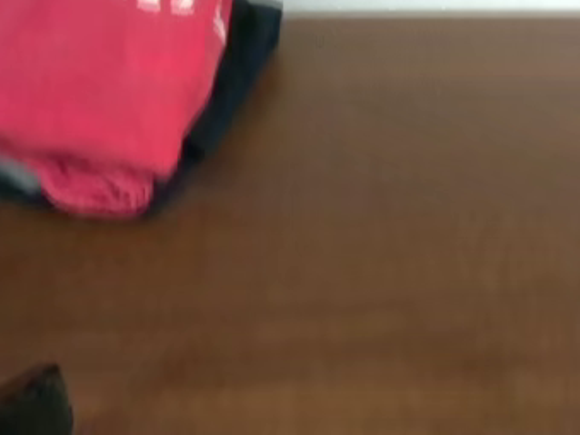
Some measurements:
how much do we shift the wrist sideways to center the fingers on the red cloth at (x=36, y=41)
6.7 inches left
Would the jaws have to travel up or down in the wrist-cam image to be aimed directly at the red cloth at (x=36, y=41)?
up
Distance the end effector must still advance to draw even with the red cloth at (x=36, y=41)?
9.6 inches
